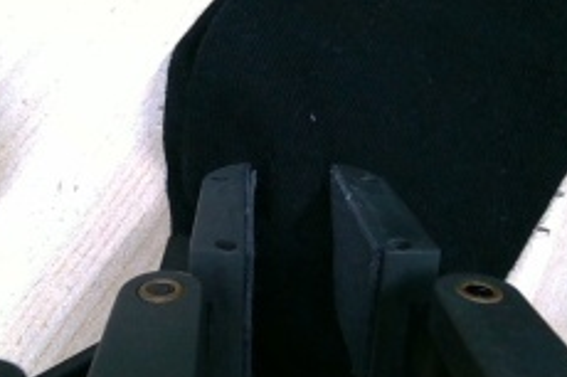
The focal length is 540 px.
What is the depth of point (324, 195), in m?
0.107
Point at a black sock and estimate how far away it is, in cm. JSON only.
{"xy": [407, 50], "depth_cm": 11.9}
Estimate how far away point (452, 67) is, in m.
0.120
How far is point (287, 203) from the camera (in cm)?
10.6
